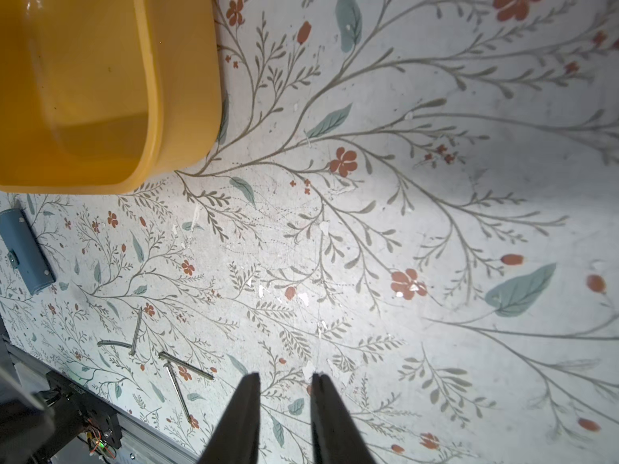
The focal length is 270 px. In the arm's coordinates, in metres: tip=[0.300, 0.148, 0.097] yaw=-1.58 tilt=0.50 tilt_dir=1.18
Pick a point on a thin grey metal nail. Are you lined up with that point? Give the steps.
Thin grey metal nail: at (167, 365)
Where the gripper would land: (354, 281)
Error right in the image ≈ -0.202 m
Error up in the image ≈ -0.142 m
Image right, in the arm's axes = (cos(yaw), sin(yaw)) = (cos(-1.58), sin(-1.58)) = (-0.009, -1.000)
Image up, in the arm's axes = (-sin(yaw), cos(yaw)) = (1.000, -0.009)
Move = error right * image right + error up * image up = -0.202 * (-0.009, -1.000) + (-0.142) * (1.000, -0.009) = (-0.140, 0.203) m
Goal = tip + move = (0.300, 0.148) + (-0.140, 0.203) = (0.160, 0.351) m
Length of the move = sqrt((-0.140)^2 + 0.203^2) = 0.247 m
Lined up (within 0.02 m)? 0.247 >= 0.02, so no
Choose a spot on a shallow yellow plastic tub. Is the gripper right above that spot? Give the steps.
Shallow yellow plastic tub: at (82, 85)
Where the gripper would land: (354, 281)
Error right in the image ≈ -0.250 m
Error up in the image ≈ 0.127 m
Image right, in the arm's axes = (cos(yaw), sin(yaw)) = (cos(-1.58), sin(-1.58)) = (-0.009, -1.000)
Image up, in the arm's axes = (-sin(yaw), cos(yaw)) = (1.000, -0.009)
Move = error right * image right + error up * image up = -0.250 * (-0.009, -1.000) + 0.127 * (1.000, -0.009) = (0.129, 0.249) m
Goal = tip + move = (0.300, 0.148) + (0.129, 0.249) = (0.429, 0.397) m
Length of the move = sqrt(0.129^2 + 0.249^2) = 0.280 m
Lined up (within 0.02 m)? 0.280 >= 0.02, so no
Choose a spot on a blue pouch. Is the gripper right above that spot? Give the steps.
Blue pouch: at (26, 259)
Where the gripper would land: (354, 281)
Error right in the image ≈ -0.434 m
Error up in the image ≈ -0.056 m (measured in the arm's xy plane; from this camera angle, the point appears above the landing spot)
Image right, in the arm's axes = (cos(yaw), sin(yaw)) = (cos(-1.58), sin(-1.58)) = (-0.009, -1.000)
Image up, in the arm's axes = (-sin(yaw), cos(yaw)) = (1.000, -0.009)
Move = error right * image right + error up * image up = -0.434 * (-0.009, -1.000) + (-0.056) * (1.000, -0.009) = (-0.052, 0.435) m
Goal = tip + move = (0.300, 0.148) + (-0.052, 0.435) = (0.248, 0.583) m
Length of the move = sqrt((-0.052)^2 + 0.435^2) = 0.438 m
Lined up (within 0.02 m)? 0.438 >= 0.02, so no
